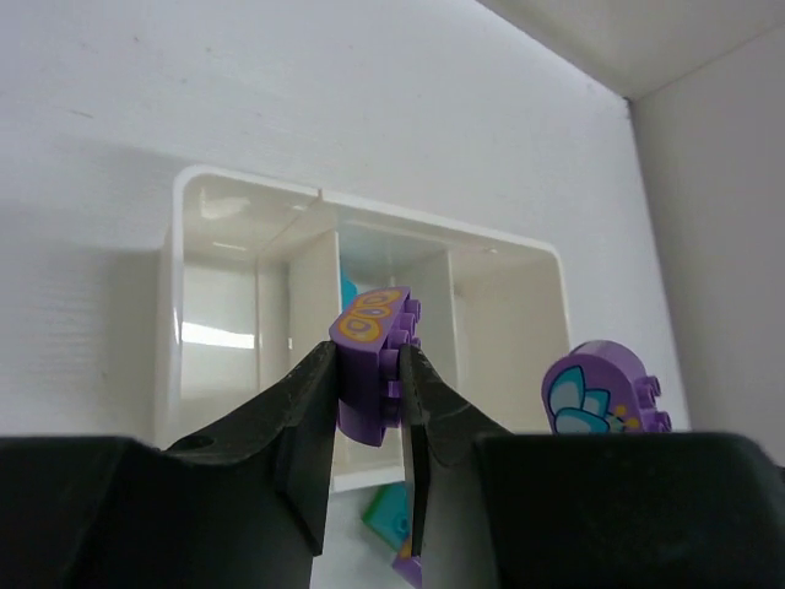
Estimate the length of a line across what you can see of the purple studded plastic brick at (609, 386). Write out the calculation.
Physical span ≈ 4.8 cm
Opposite edges: (542, 386), (659, 386)
Span in the image = 659 − 542 = 117 px
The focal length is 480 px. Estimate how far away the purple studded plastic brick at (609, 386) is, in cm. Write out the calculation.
Depth = focal length × physical span ÷ span in the image = 480 × 4.8 ÷ 117 = 19.7 cm
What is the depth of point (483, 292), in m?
0.395
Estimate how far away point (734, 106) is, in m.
0.656
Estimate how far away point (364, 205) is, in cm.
25.3
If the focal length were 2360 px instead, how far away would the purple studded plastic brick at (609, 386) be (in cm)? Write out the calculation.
Depth = focal length × physical span ÷ span in the image = 2360 × 4.8 ÷ 117 = 96.8 cm
